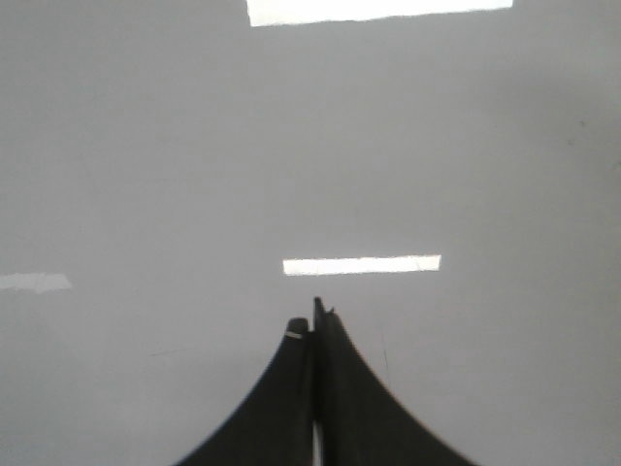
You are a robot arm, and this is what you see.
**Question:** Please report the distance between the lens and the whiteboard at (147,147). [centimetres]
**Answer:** 40.4 cm.

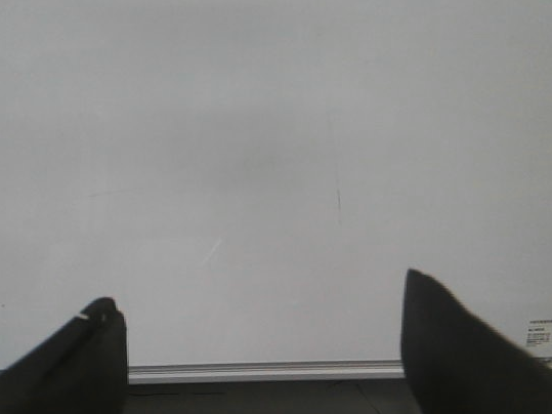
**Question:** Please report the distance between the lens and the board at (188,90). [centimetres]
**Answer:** 33.1 cm.

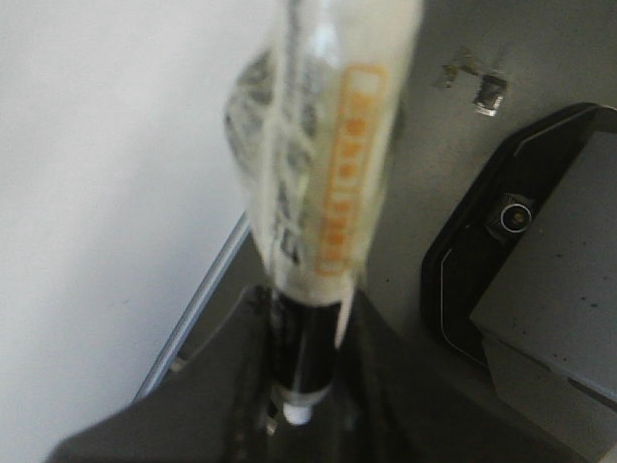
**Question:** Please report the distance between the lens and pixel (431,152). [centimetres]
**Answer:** 102.0 cm.

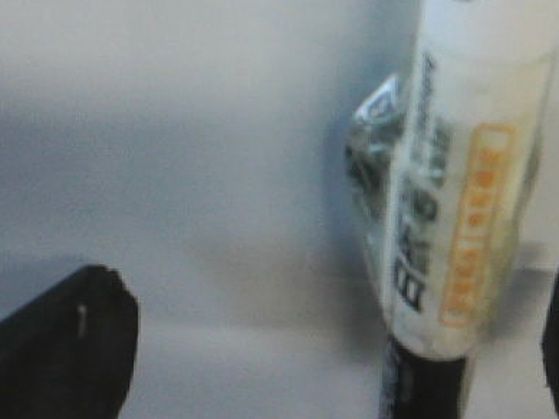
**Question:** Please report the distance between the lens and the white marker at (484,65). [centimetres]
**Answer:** 8.2 cm.

